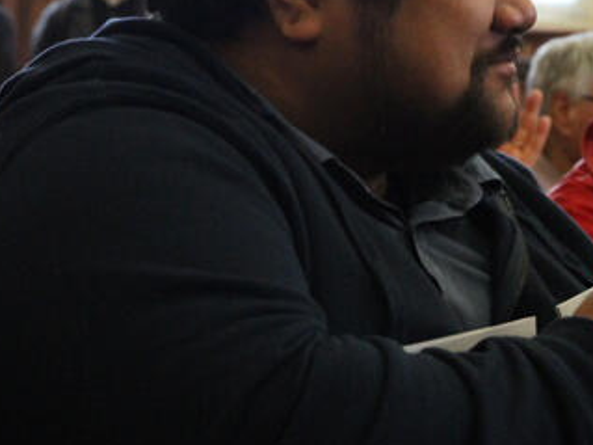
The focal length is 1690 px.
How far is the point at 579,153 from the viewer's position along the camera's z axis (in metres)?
4.02

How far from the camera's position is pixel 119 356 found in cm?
116

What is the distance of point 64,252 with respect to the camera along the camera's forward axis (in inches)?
46.9

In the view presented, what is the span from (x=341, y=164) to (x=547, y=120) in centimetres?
215

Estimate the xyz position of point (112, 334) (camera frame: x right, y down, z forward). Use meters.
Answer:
(-0.13, 0.08, 1.17)

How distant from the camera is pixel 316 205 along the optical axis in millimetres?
1338

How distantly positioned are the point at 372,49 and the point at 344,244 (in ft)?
0.62

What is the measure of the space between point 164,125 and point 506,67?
1.18ft

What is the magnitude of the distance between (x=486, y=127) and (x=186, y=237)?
0.38 metres

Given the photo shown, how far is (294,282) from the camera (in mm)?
1234

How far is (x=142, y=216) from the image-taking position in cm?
119

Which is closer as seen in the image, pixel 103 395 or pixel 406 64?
pixel 103 395

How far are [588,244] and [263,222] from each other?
565 millimetres

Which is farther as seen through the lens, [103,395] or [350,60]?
[350,60]

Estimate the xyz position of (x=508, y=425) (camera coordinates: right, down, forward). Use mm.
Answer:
(147, 141, 1196)

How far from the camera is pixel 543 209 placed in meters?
1.70

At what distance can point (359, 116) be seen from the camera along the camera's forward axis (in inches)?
57.3

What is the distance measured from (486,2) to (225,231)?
1.22 feet

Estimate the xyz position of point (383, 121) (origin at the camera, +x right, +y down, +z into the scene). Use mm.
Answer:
(75, -86, 1456)

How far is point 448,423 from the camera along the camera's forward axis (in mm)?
1181
